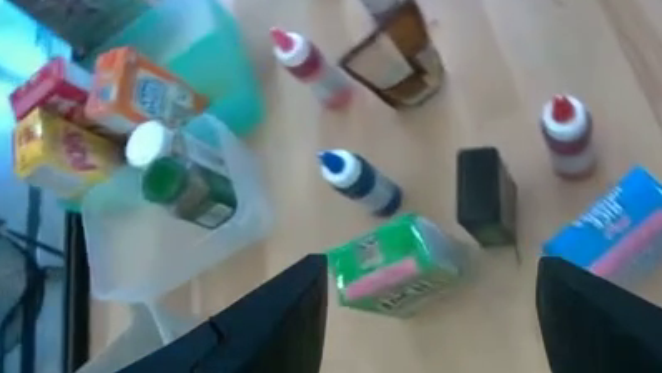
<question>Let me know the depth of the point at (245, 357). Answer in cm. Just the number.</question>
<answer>6.6</answer>
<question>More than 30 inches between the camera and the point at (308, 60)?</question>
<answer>No.</answer>
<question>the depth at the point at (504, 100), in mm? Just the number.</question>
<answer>474</answer>
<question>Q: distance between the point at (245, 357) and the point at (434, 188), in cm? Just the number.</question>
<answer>43.0</answer>
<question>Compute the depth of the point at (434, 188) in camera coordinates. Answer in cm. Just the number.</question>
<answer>48.2</answer>
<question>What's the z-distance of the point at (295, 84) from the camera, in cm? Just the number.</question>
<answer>60.1</answer>
